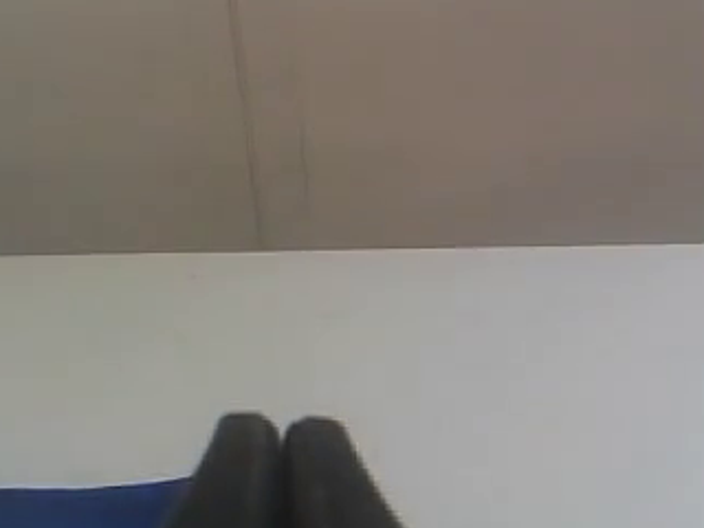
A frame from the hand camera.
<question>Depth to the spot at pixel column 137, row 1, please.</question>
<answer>About 0.988 metres from the camera.</answer>
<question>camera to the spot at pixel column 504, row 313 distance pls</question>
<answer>It's 0.720 metres away.</answer>
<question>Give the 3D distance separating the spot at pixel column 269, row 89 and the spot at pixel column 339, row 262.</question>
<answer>About 0.270 metres apart.</answer>
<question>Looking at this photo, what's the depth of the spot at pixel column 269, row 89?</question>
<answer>The depth is 1.008 metres.</answer>
